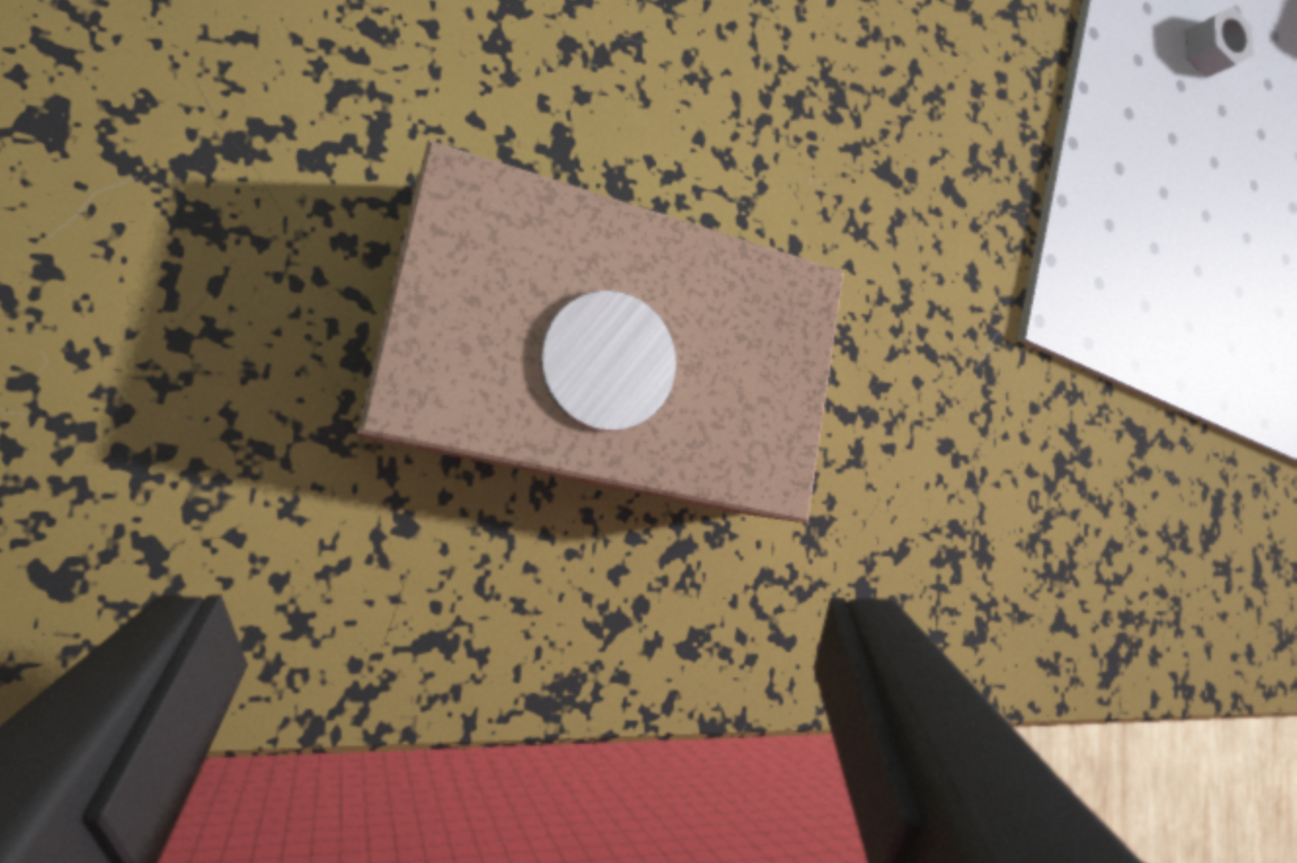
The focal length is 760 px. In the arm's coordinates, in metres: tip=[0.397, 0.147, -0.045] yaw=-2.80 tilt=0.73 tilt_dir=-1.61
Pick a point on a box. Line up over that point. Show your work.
Box: at (555, 252)
Spot straight below the gripper: (472, 578)
Gap right in the image ≈ 0.009 m
Gap up in the image ≈ 0.062 m
Image right, in the arm's axes = (cos(yaw), sin(yaw)) = (cos(-2.80), sin(-2.80)) = (-0.942, -0.335)
Image up, in the arm's axes = (-sin(yaw), cos(yaw)) = (0.335, -0.942)
Move = gap right × image right + gap up × image up = 0.009 × (-0.942, -0.335) + 0.062 × (0.335, -0.942) = (0.012, -0.061) m
Goal = tip + move = (0.397, 0.147) + (0.012, -0.061) = (0.409, 0.086) m
Distance to move = √(0.012² + (-0.061)²) = 0.062 m
Lined up before moving (within 0.02 m)? 0.062 ≥ 0.02, so no
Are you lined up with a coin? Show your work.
Coin: at (608, 360)
Spot straight below the gripper: (472, 578)
Gap right in the image ≈ 0.020 m
Gap up in the image ≈ 0.043 m
Image right, in the arm's axes = (cos(yaw), sin(yaw)) = (cos(-2.80), sin(-2.80)) = (-0.942, -0.335)
Image up, in the arm's axes = (-sin(yaw), cos(yaw)) = (0.335, -0.942)
Move = gap right × image right + gap up × image up = 0.020 × (-0.942, -0.335) + 0.043 × (0.335, -0.942) = (-0.004, -0.047) m
Goal = tip + move = (0.397, 0.147) + (-0.004, -0.047) = (0.393, 0.100) m
Distance to move = √((-0.004)² + (-0.047)²) = 0.047 m
Lined up (within 0.02 m)? 0.047 ≥ 0.02, so no
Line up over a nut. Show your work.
Nut: at (1219, 41)
Spot straight below the gripper: (472, 578)
Gap right in the image ≈ 0.216 m
Gap up in the image ≈ 0.148 m
Image right, in the arm's axes = (cos(yaw), sin(yaw)) = (cos(-2.80), sin(-2.80)) = (-0.942, -0.335)
Image up, in the arm's axes = (-sin(yaw), cos(yaw)) = (0.335, -0.942)
Move = gap right × image right + gap up × image up = 0.216 × (-0.942, -0.335) + 0.148 × (0.335, -0.942) = (-0.154, -0.212) m
Goal = tip + move = (0.397, 0.147) + (-0.154, -0.212) = (0.243, -0.065) m
Distance to move = √((-0.154)² + (-0.212)²) = 0.262 m
Lined up before moving (within 0.02 m)? 0.262 ≥ 0.02, so no
